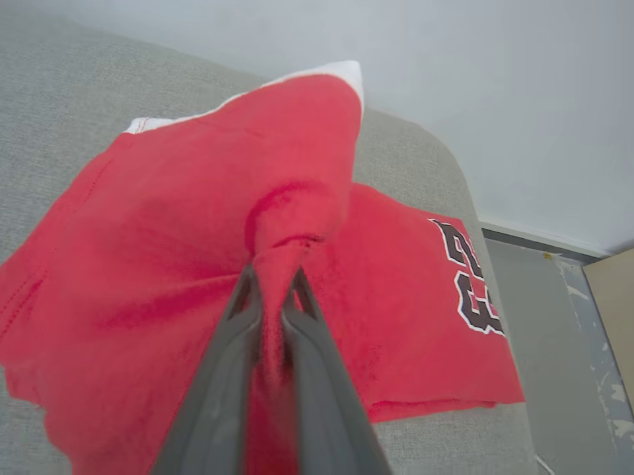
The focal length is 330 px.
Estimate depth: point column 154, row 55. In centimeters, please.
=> 27.0 centimeters
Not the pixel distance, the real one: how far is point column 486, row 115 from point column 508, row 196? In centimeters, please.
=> 22.9 centimeters
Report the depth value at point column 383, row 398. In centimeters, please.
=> 18.7 centimeters
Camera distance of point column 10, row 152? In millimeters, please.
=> 177 millimeters
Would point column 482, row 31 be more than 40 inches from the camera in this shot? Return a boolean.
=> False
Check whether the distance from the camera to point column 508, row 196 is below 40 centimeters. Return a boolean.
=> False
